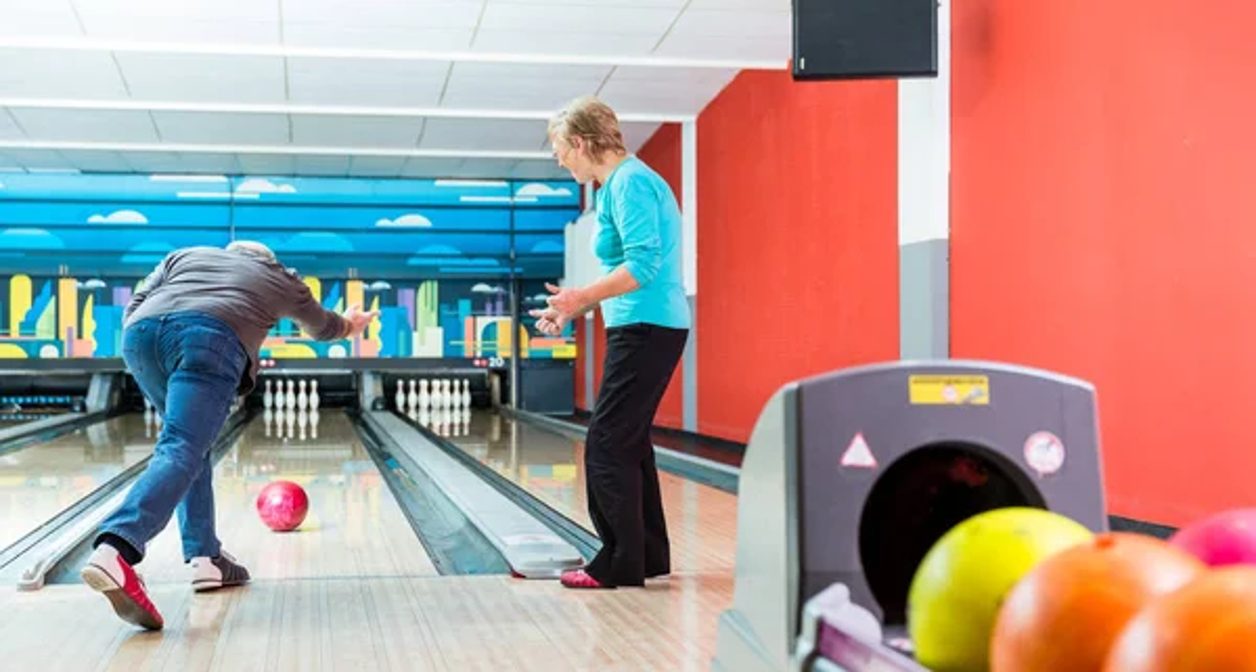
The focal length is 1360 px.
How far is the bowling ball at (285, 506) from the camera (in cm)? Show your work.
Edge pixels: (256, 506), (309, 506)
True size ≈ 16.4 cm
Apparent size = 309 - 256 = 53 px
Distance from the camera = focal length × true size / apparent size = 1360 × 16.4 / 53 = 420.8 cm
